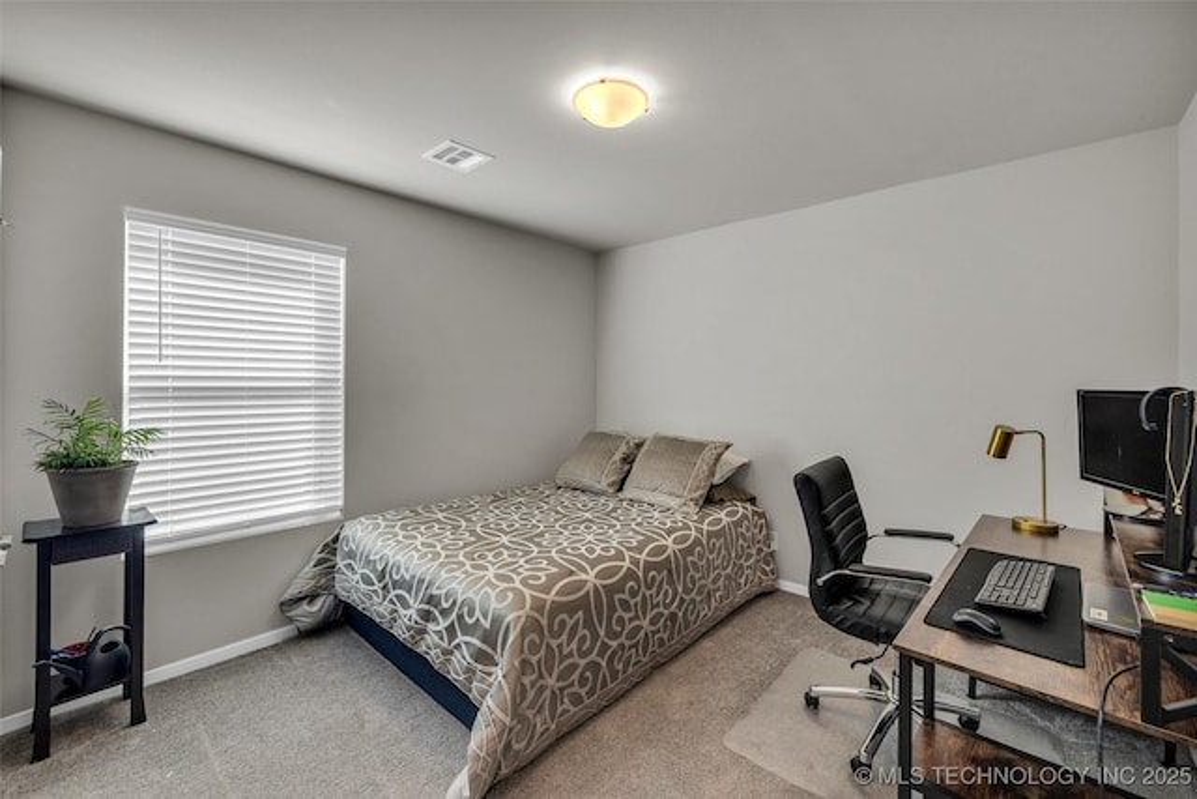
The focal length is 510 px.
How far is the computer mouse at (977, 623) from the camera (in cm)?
127.3
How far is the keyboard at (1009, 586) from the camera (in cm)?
149.3
